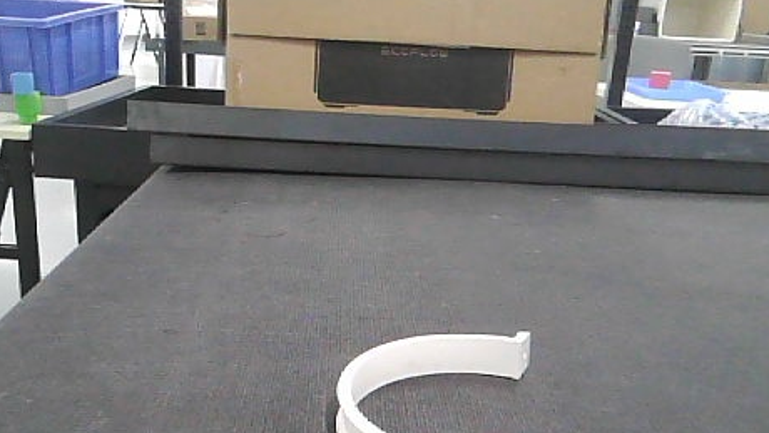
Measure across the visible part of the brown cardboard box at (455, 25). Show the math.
True size ≈ 46.7 cm
Opposite edges: (227, 15), (602, 33)
Size in the image = sqrt((602 - 227)^2 + (33 - 15)^2) = 375 px
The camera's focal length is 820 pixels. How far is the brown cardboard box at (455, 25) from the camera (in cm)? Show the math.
Distance = focal length * true size / size in the image = 820 * 46.7 / 375 = 102.1 cm
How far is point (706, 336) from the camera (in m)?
0.608
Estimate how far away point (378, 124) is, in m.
1.038
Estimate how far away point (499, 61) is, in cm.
103.7
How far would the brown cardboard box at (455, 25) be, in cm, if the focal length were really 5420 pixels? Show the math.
Distance = focal length * true size / size in the image = 5420 * 46.7 / 375 = 675.0 cm
